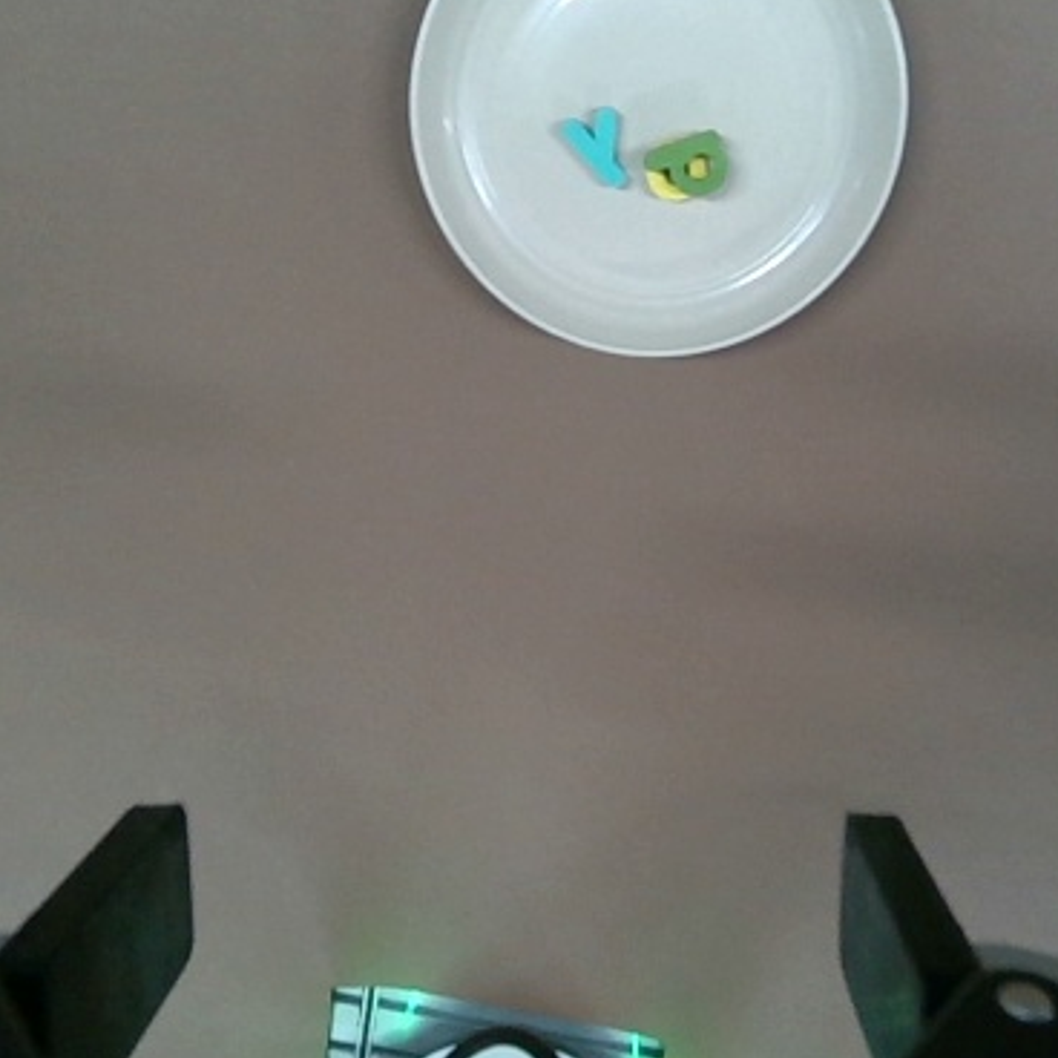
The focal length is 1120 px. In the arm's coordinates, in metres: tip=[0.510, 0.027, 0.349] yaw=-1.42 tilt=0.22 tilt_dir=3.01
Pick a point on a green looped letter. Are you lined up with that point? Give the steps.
Green looped letter: pixel (700, 162)
Where the gripper would land: (613, 320)
Error right in the picture ≈ 0.036 m
Error up in the picture ≈ 0.066 m
Picture right, in the arm's axes = (cos(yaw), sin(yaw)) = (cos(-1.42), sin(-1.42)) = (0.150, -0.989)
Picture up, in the arm's axes = (-sin(yaw), cos(yaw)) = (0.989, 0.150)
Move = error right * picture right + error up * picture up = 0.036 * (0.150, -0.989) + 0.066 * (0.989, 0.150) = (0.071, -0.026) m
New position = tip + move = (0.510, 0.027) + (0.071, -0.026) = (0.581, 0.001) m
Distance to move = sqrt(0.071^2 + (-0.026)^2) = 0.076 m
Lined up (within 0.02 m)? 0.076 >= 0.02, so no
